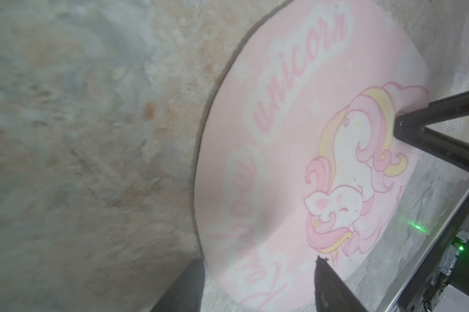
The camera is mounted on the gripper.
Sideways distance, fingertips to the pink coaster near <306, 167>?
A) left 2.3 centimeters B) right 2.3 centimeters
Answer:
B
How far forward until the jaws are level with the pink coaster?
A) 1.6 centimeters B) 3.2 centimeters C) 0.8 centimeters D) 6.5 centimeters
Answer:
B
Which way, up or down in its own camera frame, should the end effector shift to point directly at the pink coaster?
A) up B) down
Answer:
A
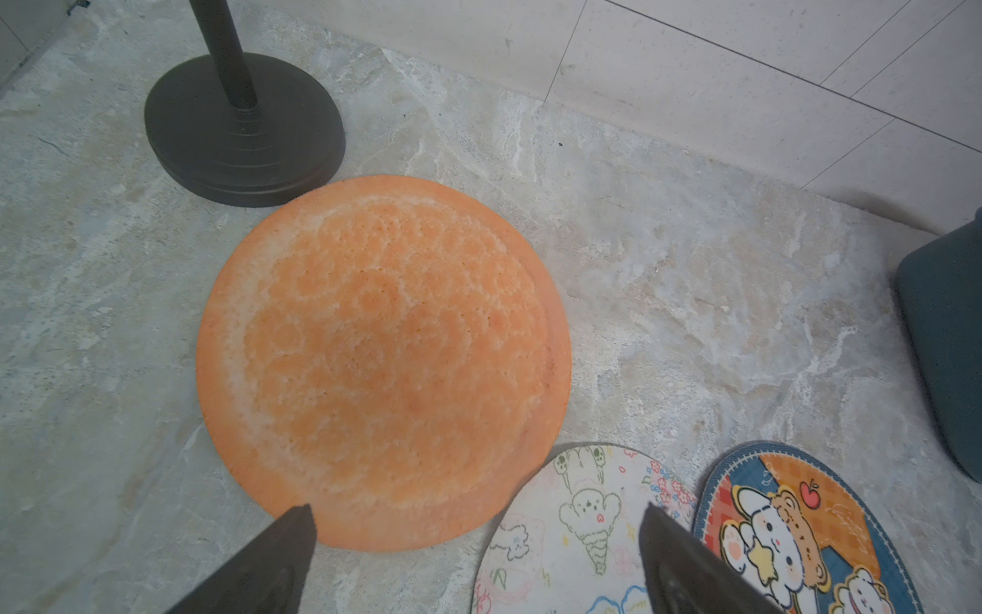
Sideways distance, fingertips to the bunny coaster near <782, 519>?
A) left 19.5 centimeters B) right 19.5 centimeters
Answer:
B
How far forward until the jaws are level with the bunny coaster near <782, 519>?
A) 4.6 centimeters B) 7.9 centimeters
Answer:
B
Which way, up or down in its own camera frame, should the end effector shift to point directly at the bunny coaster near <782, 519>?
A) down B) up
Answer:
A
